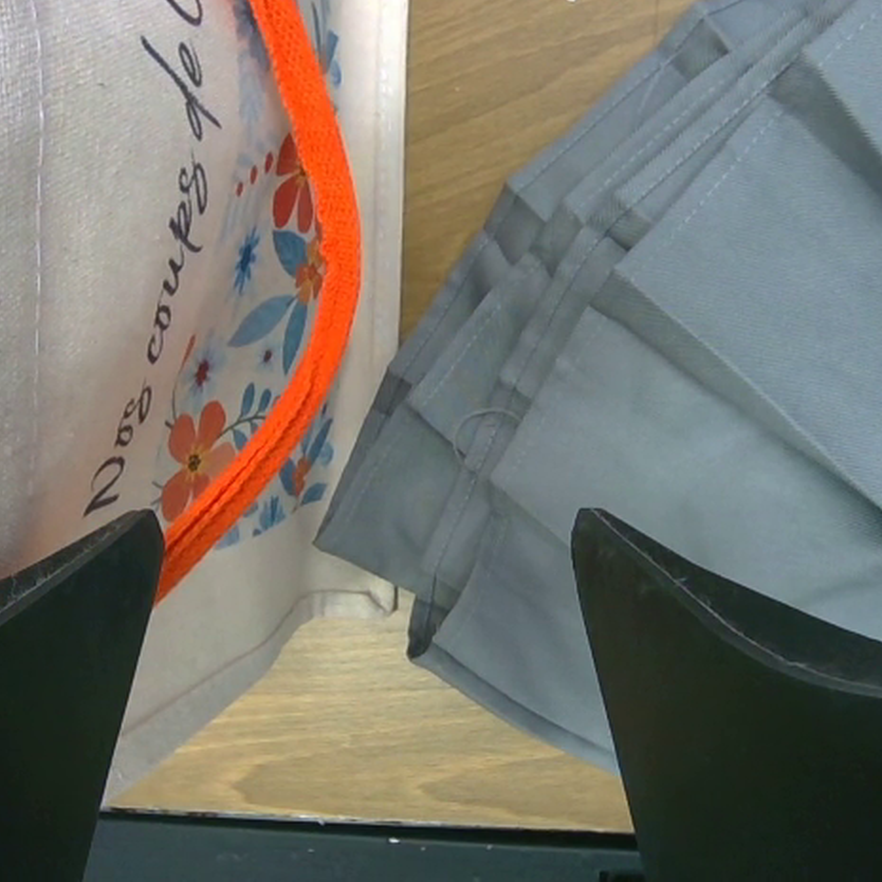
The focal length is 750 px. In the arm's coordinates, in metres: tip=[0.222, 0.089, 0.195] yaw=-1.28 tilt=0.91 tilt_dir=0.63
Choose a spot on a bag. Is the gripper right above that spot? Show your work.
Bag: pixel (67, 258)
Spot straight below the gripper: (527, 471)
Gap right in the image ≈ -0.038 m
Gap up in the image ≈ 0.051 m
Image right, in the arm's axes = (cos(yaw), sin(yaw)) = (cos(-1.28), sin(-1.28)) = (0.287, -0.958)
Image up, in the arm's axes = (-sin(yaw), cos(yaw)) = (0.958, 0.287)
Move = gap right · image right + gap up · image up = -0.038 · (0.287, -0.958) + 0.051 · (0.958, 0.287) = (0.038, 0.051) m
Goal = tip + move = (0.222, 0.089) + (0.038, 0.051) = (0.260, 0.140) m
Length of the move = √(0.038² + 0.051²) = 0.064 m
Lined up (within 0.02 m)? 0.064 ≥ 0.02, so no
